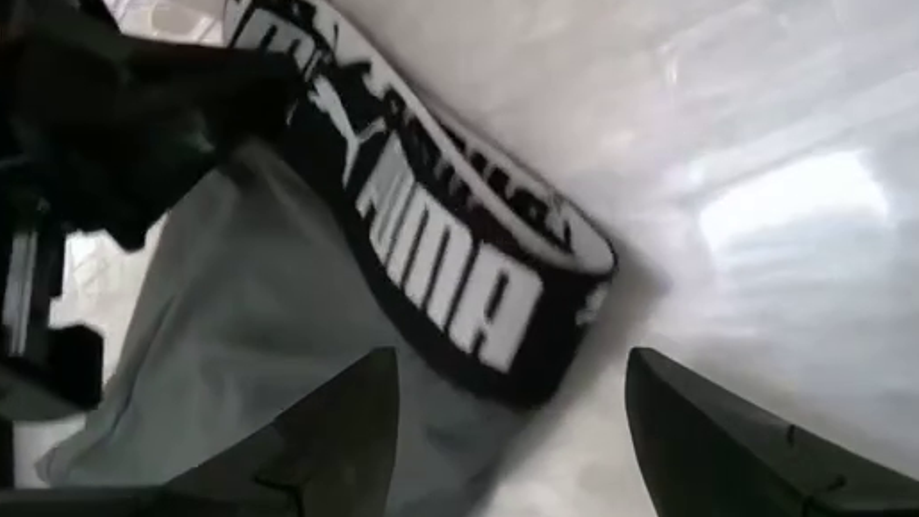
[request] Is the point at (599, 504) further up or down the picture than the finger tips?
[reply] Down
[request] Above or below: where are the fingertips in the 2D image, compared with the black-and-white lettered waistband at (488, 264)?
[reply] Below
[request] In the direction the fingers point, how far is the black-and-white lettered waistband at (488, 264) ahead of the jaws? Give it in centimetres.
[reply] 3.2
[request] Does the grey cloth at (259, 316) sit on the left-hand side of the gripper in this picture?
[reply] Yes
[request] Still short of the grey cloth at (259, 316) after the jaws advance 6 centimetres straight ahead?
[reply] Yes
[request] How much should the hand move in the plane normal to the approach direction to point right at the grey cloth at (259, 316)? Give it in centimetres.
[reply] 8.2 to the left, then 3.1 down
